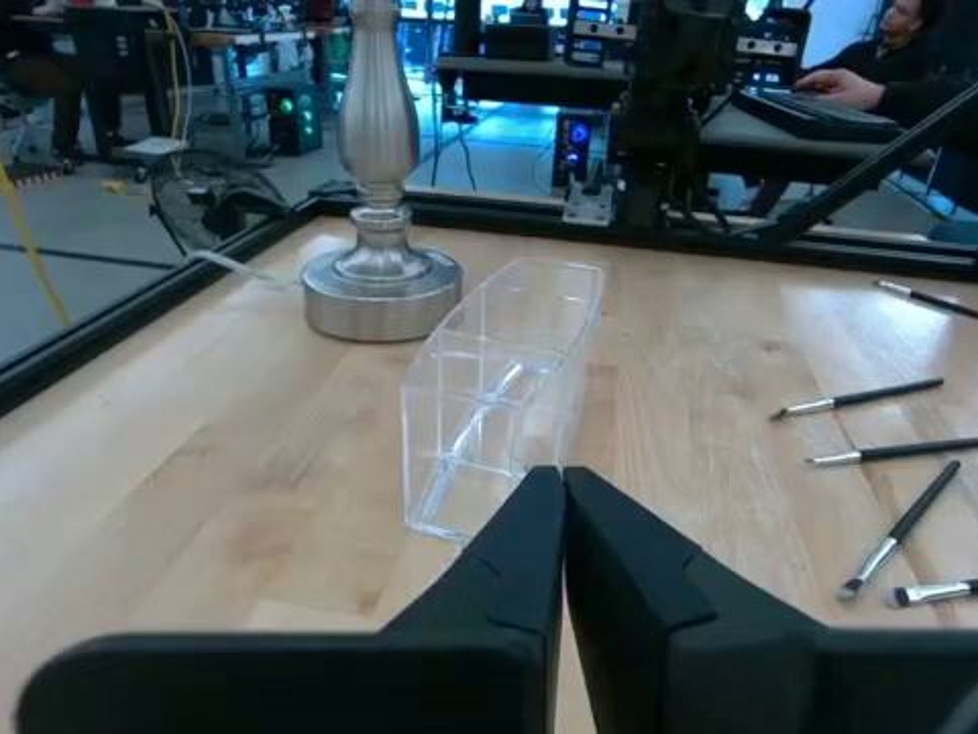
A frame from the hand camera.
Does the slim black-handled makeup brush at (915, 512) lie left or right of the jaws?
Right.
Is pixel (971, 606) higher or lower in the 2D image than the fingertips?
Lower.
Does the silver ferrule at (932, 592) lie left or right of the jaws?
Right.
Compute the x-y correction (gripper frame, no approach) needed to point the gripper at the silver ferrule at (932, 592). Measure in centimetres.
Right 18.5 centimetres and down 13.5 centimetres.
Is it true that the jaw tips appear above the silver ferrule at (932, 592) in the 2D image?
Yes.
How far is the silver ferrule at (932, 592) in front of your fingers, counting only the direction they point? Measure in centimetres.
14.4 centimetres.
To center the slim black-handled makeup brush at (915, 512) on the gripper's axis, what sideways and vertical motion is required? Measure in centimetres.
Right 20.8 centimetres and down 12.8 centimetres.
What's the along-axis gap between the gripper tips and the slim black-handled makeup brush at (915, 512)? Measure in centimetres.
19.8 centimetres.
